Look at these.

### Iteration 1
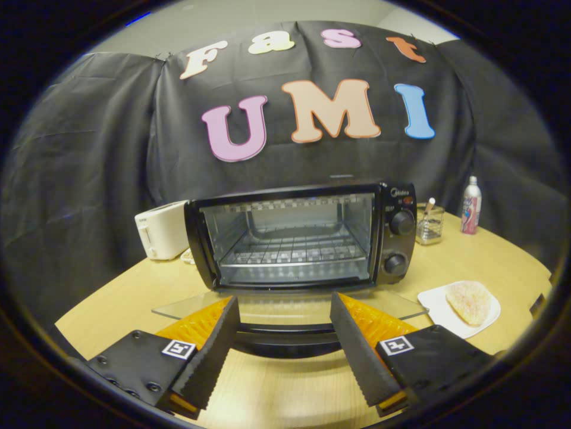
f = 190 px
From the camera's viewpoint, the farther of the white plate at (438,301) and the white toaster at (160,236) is the white toaster.

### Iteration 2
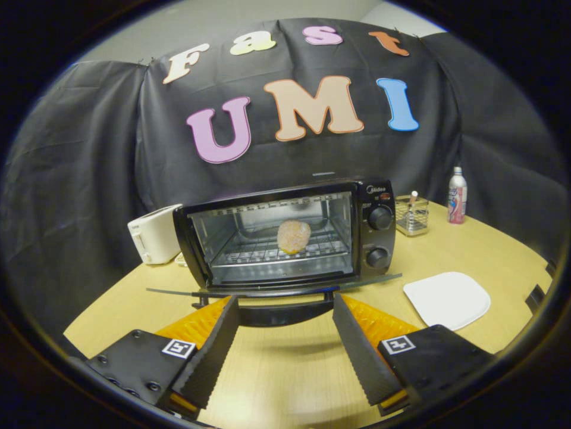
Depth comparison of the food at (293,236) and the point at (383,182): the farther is the food at (293,236).
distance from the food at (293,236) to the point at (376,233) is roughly 5.3 inches
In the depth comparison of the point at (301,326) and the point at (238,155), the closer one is the point at (301,326).
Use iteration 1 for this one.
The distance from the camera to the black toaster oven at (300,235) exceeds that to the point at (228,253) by 4.9 inches.
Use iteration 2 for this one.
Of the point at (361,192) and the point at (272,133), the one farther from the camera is the point at (272,133).

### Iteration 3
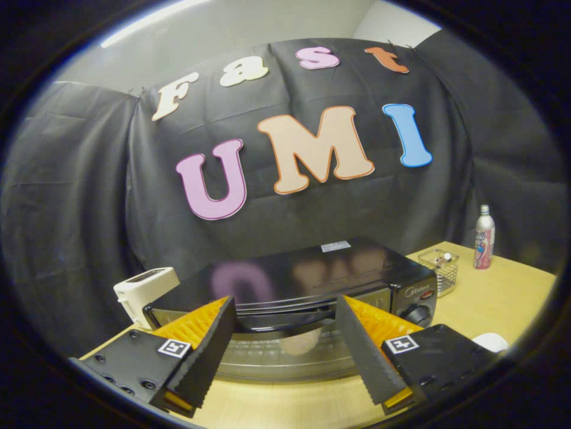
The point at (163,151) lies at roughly 28.0 inches from the camera.
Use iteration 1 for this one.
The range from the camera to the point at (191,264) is 17.9 inches.
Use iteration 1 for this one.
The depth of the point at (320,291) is 11.5 inches.
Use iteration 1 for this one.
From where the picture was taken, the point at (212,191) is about 32.4 inches away.
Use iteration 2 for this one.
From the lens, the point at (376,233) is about 10.6 inches away.
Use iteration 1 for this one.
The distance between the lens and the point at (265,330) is 5.2 inches.
